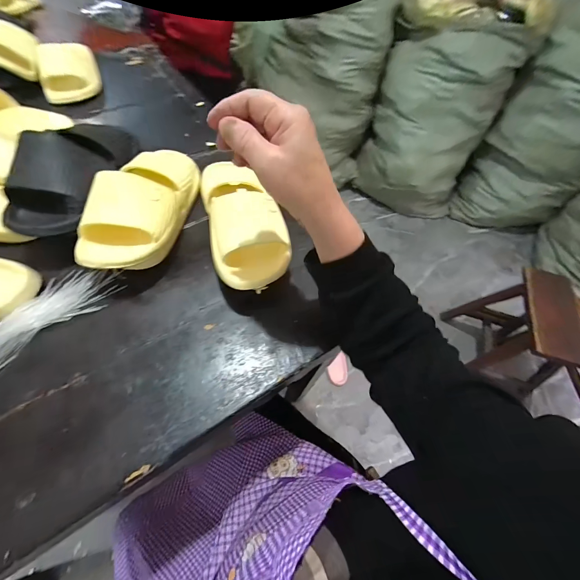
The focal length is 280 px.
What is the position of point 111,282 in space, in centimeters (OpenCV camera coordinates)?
(-24.5, -1.0, 38.9)

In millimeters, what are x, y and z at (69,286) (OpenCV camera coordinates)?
(-295, -5, 380)

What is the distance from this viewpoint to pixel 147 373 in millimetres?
330

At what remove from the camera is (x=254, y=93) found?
0.716 ft

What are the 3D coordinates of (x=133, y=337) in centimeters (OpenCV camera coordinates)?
(-19.3, 5.9, 35.1)

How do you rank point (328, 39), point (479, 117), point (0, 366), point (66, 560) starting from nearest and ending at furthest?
point (0, 366)
point (66, 560)
point (328, 39)
point (479, 117)

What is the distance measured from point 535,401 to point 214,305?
1557 mm

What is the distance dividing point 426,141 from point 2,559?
191.0cm

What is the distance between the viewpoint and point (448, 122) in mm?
1417

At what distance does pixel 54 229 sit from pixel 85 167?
9.9 centimetres

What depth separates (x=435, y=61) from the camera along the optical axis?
1.288 m

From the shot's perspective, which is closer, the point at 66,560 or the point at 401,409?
the point at 401,409

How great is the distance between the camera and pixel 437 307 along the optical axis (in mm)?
1574

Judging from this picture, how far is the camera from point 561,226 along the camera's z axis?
1.498 meters

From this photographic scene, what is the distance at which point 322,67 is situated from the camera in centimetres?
134.7

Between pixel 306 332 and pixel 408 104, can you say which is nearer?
pixel 306 332

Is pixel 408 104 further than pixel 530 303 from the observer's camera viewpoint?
Yes

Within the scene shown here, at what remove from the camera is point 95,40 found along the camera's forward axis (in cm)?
83.4

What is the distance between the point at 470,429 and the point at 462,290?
5.501 ft

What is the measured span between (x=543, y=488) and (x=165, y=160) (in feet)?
2.024

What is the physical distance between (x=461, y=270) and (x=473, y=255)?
10.8 cm

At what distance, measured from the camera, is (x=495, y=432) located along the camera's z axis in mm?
251

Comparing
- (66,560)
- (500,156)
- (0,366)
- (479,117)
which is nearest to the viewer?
(0,366)
